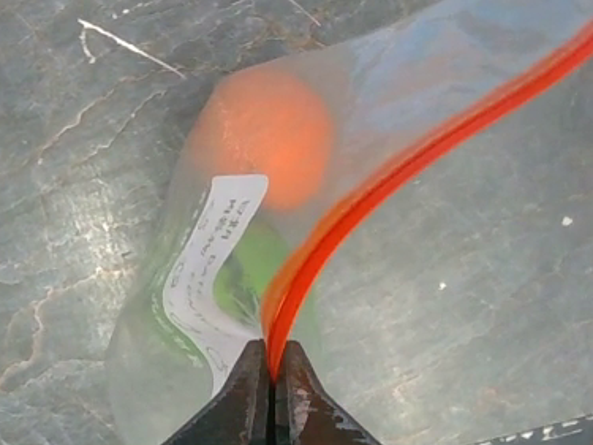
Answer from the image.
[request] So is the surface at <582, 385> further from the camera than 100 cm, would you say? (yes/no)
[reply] no
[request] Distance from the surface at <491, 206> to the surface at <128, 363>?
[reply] Just about 26.4 cm.
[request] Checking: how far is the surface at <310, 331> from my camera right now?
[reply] It's about 41.4 cm away.
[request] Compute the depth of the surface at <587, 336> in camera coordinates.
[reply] The depth is 44.5 cm.
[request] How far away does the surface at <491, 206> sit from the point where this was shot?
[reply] Estimated at 42.1 cm.
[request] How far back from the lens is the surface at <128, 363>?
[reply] Roughly 40.0 cm from the viewpoint.
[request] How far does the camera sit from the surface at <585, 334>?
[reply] 44.4 cm from the camera.
